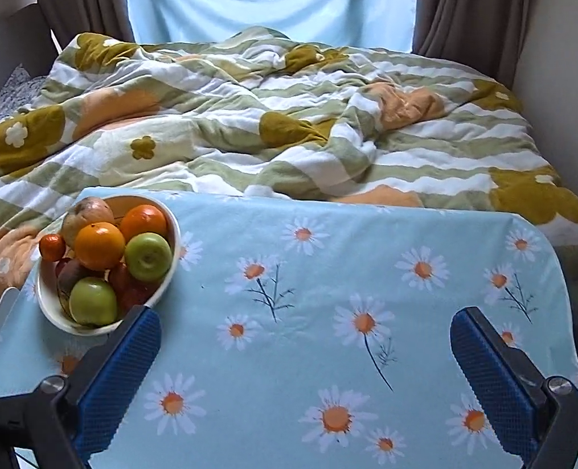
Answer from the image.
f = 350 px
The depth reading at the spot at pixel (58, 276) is 34.1 centimeters.
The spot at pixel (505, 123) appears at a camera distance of 81.7 centimeters.
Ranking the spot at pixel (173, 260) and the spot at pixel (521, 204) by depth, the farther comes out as the spot at pixel (521, 204).
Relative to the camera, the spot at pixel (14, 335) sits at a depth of 32.9 centimeters.
